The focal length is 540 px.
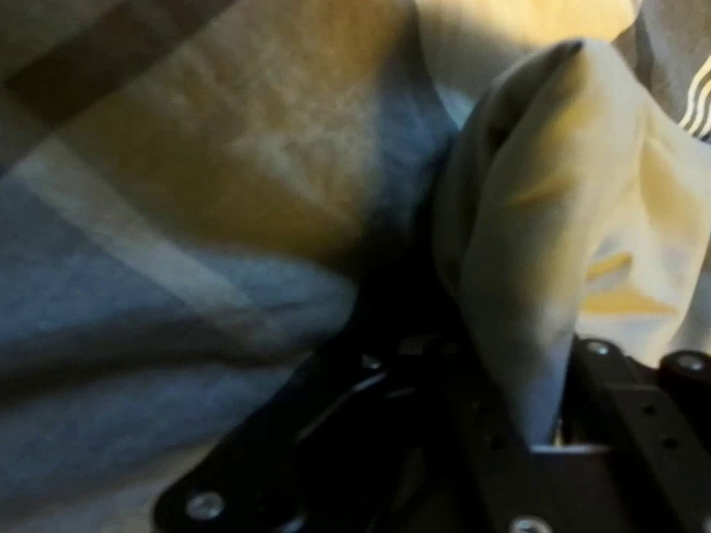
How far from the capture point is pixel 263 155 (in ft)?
0.363

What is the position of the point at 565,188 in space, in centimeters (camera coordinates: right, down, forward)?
(4.1, -1.5, 10.4)

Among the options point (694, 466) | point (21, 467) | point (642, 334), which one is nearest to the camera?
point (694, 466)

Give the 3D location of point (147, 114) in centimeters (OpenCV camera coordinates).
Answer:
(-3.5, -2.6, 9.6)

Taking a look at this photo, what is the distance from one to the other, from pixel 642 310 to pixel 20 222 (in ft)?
0.509

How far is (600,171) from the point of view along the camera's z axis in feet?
0.348

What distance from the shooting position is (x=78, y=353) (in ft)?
0.329

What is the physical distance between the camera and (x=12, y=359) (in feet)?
0.309

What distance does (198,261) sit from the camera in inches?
4.25

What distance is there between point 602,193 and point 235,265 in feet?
0.251

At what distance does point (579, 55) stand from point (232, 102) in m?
0.067

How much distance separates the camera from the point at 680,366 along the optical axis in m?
0.114

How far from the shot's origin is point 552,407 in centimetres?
11.2

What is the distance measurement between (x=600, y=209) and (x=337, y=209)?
57 millimetres

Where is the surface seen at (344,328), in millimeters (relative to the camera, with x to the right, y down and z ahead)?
(-3, 16, 137)

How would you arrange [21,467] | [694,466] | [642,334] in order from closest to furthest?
[694,466] < [21,467] < [642,334]

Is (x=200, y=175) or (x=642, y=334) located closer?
(x=200, y=175)

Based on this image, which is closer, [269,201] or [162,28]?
[162,28]

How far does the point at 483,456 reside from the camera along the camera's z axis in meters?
0.083

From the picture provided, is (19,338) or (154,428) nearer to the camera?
(19,338)

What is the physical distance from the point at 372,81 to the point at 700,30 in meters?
0.167

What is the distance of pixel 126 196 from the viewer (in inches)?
3.82
